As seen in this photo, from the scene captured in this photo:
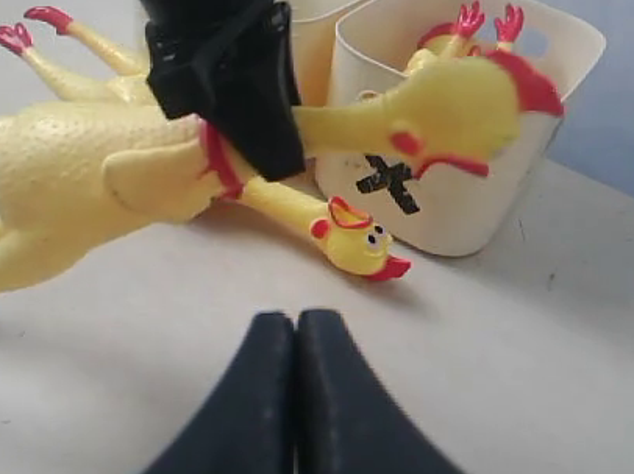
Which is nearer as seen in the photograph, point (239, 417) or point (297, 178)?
point (239, 417)

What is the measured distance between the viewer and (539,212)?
0.69 m

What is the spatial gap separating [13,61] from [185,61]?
50.8cm

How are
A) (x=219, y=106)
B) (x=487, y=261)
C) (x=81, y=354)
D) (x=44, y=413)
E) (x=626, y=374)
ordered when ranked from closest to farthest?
(x=219, y=106) < (x=44, y=413) < (x=81, y=354) < (x=626, y=374) < (x=487, y=261)

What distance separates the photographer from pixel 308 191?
639mm

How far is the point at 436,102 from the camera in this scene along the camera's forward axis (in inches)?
12.20

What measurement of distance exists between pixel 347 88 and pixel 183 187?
25.3cm

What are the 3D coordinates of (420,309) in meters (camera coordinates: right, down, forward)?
(0.074, 0.051, 0.558)

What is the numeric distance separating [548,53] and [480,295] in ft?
0.88

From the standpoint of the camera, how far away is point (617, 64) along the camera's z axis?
819 mm

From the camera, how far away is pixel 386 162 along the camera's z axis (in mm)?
575

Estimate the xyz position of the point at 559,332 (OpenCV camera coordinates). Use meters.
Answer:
(0.173, 0.068, 0.568)

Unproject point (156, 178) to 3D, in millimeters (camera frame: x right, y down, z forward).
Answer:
(-71, -26, 337)

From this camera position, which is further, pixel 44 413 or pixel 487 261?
pixel 487 261

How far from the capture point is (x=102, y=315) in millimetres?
498

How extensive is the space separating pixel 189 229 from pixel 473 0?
362 millimetres

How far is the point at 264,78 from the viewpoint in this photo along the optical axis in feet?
1.00

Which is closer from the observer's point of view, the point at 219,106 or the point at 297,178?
the point at 219,106

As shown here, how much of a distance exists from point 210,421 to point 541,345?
499 mm

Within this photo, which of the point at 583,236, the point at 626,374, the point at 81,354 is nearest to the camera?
the point at 81,354

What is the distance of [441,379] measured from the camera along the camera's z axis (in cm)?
51.1

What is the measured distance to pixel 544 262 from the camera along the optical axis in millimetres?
630

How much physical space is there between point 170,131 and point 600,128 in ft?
2.14
